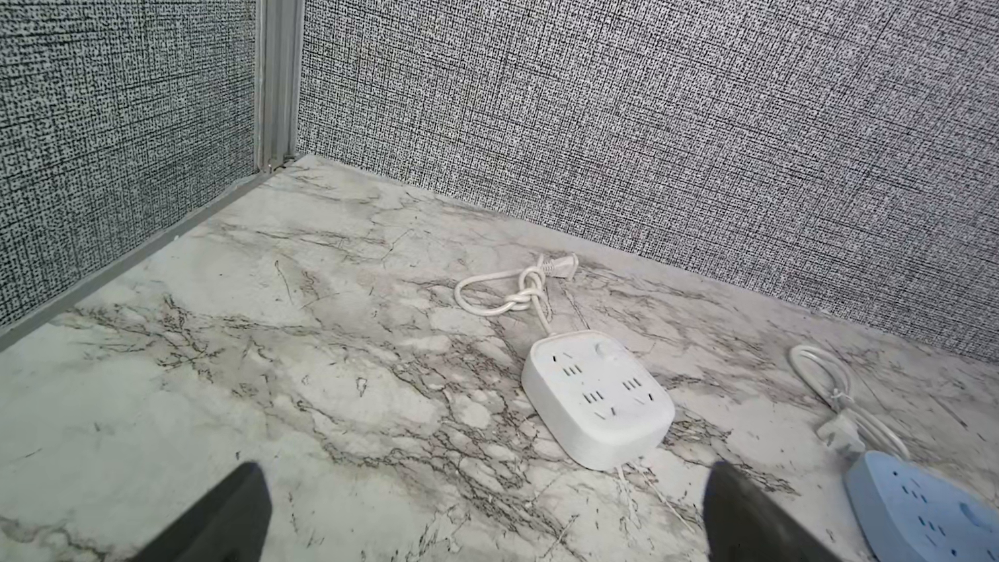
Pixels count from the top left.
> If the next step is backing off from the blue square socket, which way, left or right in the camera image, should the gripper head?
left
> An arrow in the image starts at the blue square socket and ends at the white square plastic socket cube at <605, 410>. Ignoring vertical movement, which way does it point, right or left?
left
